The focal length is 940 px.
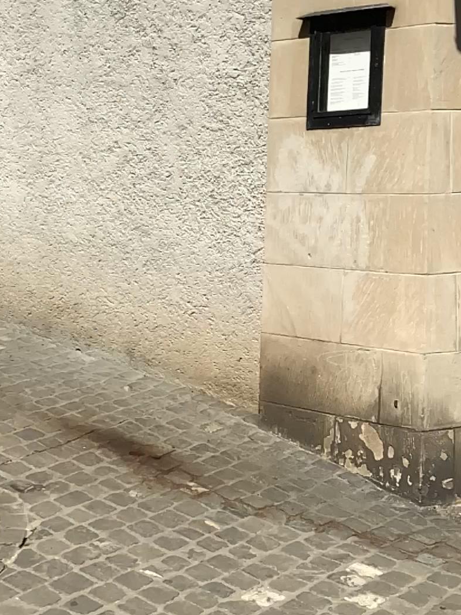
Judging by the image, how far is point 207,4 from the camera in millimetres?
4131

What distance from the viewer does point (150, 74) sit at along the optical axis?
4.38 m

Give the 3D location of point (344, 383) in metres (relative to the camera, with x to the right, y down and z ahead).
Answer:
(0.46, 0.31, 3.82)

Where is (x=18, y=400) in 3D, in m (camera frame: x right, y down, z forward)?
(-0.94, 0.42, 4.17)

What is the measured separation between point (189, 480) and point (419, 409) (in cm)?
93

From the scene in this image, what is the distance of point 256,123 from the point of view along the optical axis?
13.3ft

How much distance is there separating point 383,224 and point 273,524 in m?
1.24

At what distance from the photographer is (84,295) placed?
4.83 m

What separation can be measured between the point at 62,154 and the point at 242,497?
2.18m

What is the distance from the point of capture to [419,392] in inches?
144

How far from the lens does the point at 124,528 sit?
312cm

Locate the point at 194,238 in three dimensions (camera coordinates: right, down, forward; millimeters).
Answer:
(-166, -320, 4361)

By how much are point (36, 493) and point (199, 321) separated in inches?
53.8

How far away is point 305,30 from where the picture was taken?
3785 mm

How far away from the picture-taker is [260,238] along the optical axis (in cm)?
405

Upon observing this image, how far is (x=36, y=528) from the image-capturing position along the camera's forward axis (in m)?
3.05
